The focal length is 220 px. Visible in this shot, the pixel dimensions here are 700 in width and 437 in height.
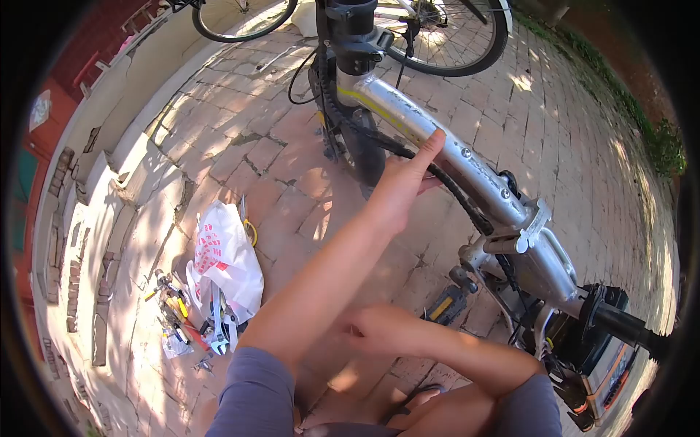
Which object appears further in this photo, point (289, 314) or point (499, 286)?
point (499, 286)

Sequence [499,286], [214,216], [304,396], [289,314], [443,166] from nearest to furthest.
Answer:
[289,314] → [443,166] → [499,286] → [214,216] → [304,396]

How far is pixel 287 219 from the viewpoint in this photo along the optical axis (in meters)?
0.689

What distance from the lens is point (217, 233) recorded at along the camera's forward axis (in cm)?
51.8

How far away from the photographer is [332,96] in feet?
1.068

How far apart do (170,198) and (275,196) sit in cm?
52.6

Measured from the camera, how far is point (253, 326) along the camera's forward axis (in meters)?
0.225

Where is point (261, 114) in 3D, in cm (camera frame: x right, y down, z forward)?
(-38.8, -48.1, 81.7)

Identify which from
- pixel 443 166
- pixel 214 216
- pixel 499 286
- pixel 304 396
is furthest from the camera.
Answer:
pixel 304 396

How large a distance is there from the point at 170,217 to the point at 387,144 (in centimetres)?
90.1

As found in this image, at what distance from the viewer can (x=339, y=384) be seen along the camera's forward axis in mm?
564

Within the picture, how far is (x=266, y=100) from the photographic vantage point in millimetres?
843

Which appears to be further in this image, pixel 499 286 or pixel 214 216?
pixel 214 216

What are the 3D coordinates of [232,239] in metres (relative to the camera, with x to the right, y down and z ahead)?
(-0.315, 0.034, 0.529)

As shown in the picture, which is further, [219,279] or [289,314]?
[219,279]

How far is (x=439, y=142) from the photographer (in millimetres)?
219

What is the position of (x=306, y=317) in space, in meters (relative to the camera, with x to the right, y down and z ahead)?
(-0.050, 0.100, 0.227)

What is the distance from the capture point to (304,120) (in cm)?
78.2

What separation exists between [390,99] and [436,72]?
865 millimetres

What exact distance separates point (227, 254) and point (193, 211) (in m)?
0.366

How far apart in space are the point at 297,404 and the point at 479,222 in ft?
2.468

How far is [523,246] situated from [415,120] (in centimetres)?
19.0

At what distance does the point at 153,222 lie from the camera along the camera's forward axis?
27.49 inches
